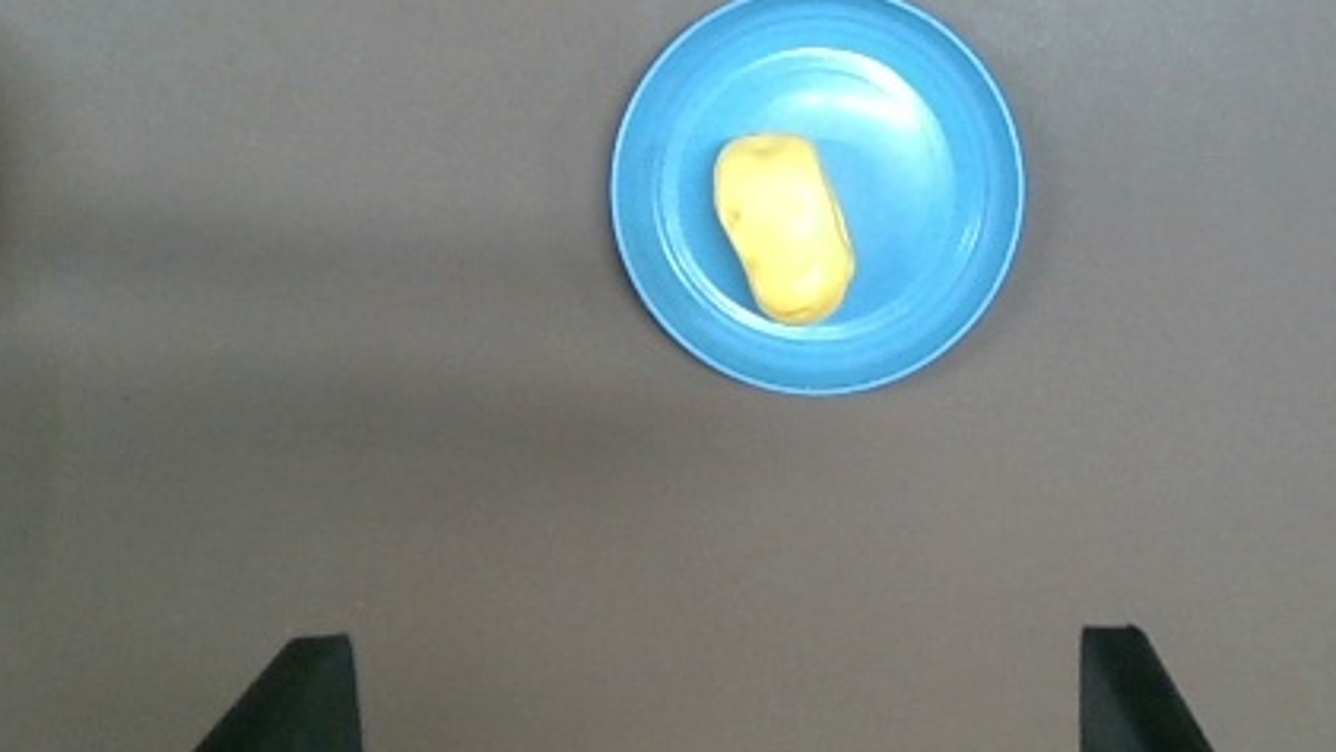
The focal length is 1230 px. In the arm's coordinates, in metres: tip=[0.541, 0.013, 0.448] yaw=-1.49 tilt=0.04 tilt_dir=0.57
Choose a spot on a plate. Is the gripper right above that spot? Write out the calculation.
Plate: pixel (839, 65)
Going straight down, the gripper lands at: (787, 266)
Gap right in the image ≈ 0.026 m
Gap up in the image ≈ 0.092 m
Image right, in the arm's axes = (cos(yaw), sin(yaw)) = (cos(-1.49), sin(-1.49)) = (0.081, -0.997)
Image up, in the arm's axes = (-sin(yaw), cos(yaw)) = (0.997, 0.081)
Move = gap right * image right + gap up * image up = 0.026 * (0.081, -0.997) + 0.092 * (0.997, 0.081) = (0.094, -0.018) m
Goal = tip + move = (0.541, 0.013) + (0.094, -0.018) = (0.635, -0.005) m
Length of the move = sqrt(0.094^2 + (-0.018)^2) = 0.096 m
Lined up (within 0.02 m)? 0.096 >= 0.02, so no
